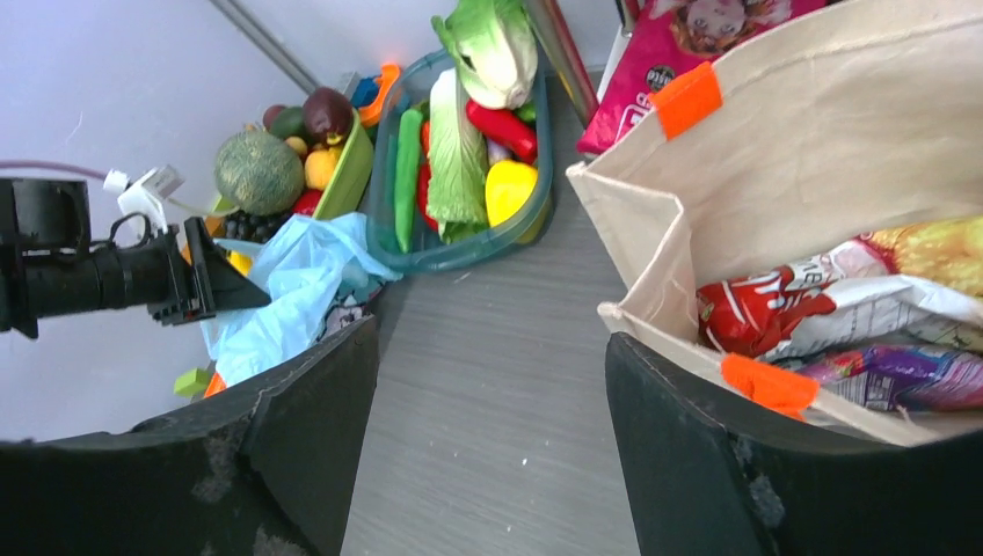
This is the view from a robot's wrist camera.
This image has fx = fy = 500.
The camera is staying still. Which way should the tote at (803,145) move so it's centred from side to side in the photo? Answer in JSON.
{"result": "left"}
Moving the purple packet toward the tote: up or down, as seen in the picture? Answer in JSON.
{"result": "up"}
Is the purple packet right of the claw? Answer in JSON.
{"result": true}
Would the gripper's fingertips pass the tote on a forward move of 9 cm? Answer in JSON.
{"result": false}
